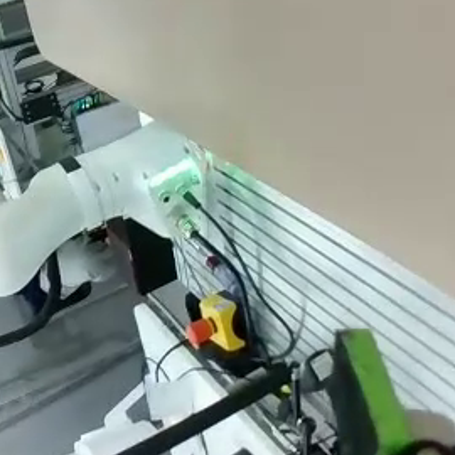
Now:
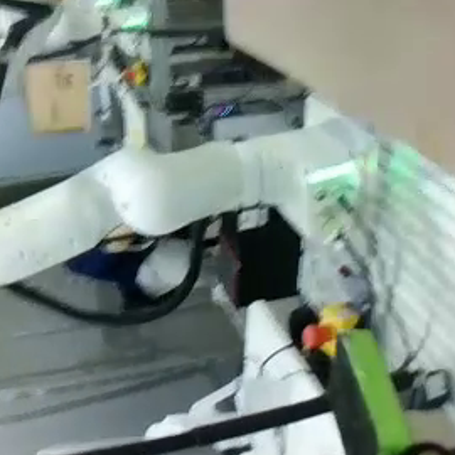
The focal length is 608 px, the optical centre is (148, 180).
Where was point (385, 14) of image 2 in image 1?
[165, 19]
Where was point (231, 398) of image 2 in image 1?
[143, 399]
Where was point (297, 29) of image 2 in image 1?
[94, 41]
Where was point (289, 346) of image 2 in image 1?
[177, 345]
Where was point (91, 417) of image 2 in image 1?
[36, 429]
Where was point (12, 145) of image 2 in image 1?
out of view
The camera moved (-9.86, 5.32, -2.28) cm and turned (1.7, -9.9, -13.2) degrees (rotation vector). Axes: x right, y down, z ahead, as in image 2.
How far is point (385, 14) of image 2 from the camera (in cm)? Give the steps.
Same point in image 1: (165, 19)
Lens distortion: too large to triangulate
Depth by eye ≈ 57.6 cm
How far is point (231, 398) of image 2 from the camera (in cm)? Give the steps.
Same point in image 1: (143, 399)
Lens distortion: too large to triangulate
Depth by eye ≈ 128.9 cm
